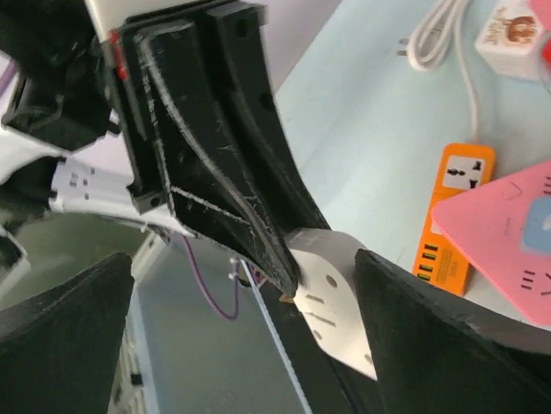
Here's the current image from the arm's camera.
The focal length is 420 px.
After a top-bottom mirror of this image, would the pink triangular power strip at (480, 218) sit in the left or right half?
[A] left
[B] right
B
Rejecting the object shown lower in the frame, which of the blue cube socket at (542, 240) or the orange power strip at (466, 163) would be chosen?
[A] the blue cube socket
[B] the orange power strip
B
